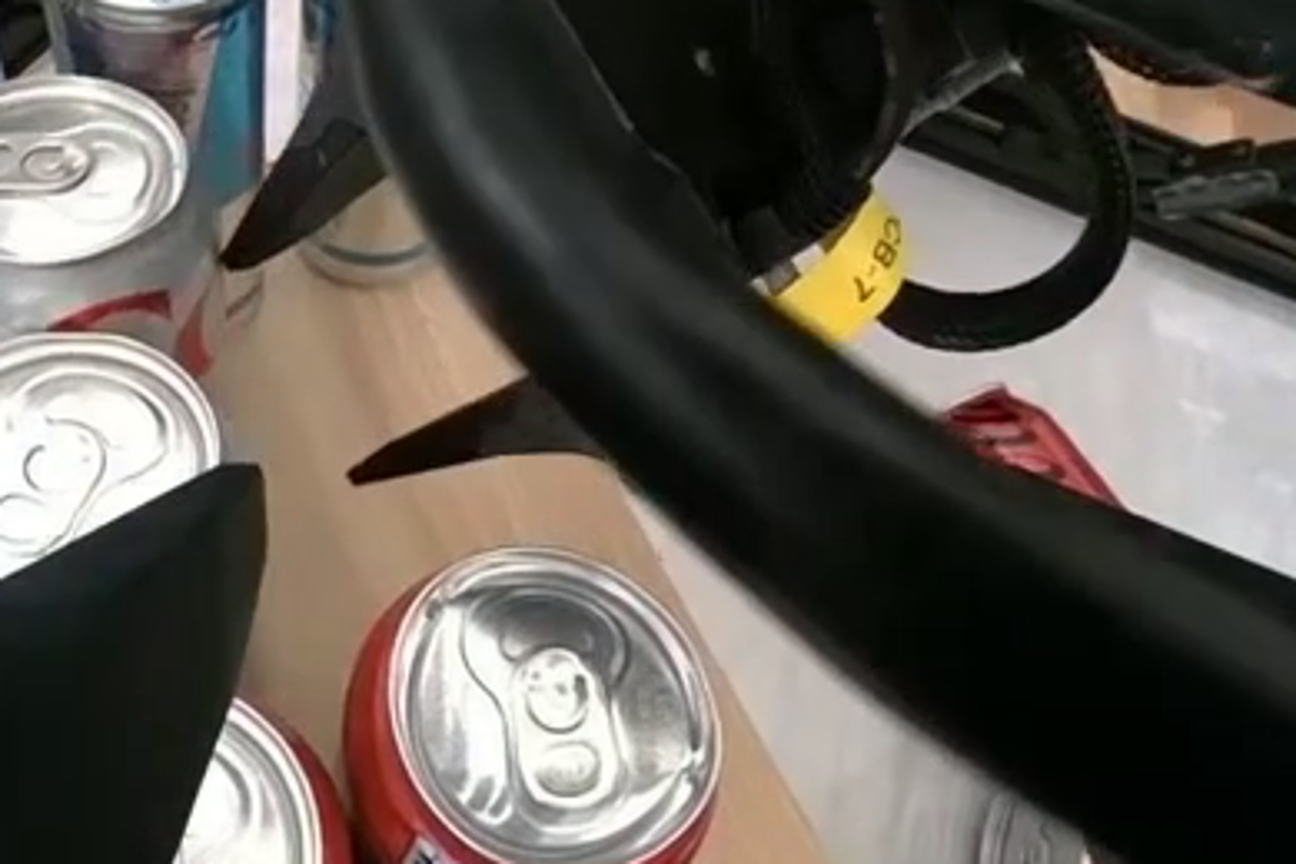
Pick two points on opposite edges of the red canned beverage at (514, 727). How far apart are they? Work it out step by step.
Physical span ≈ 6.0 cm
Edge pixels: (347, 727), (719, 727)
Apparent span = 719 − 347 = 372 px
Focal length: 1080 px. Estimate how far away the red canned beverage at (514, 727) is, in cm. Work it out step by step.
Distance = focal length × physical span ÷ apparent span = 1080 × 6.0 ÷ 372 = 17.4 cm
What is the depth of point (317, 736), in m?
0.277
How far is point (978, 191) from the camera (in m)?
0.531
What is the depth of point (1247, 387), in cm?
48.4
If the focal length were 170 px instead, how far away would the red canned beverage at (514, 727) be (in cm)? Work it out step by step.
Distance = focal length × physical span ÷ apparent span = 170 × 6.0 ÷ 372 = 2.7 cm
